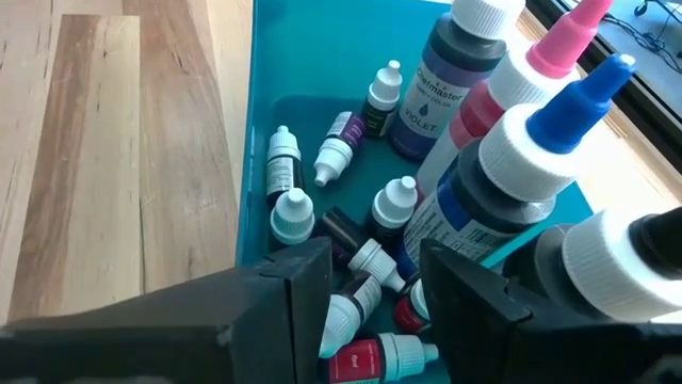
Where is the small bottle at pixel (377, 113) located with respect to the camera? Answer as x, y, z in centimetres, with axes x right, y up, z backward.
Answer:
(1.7, 4.5, -19.6)
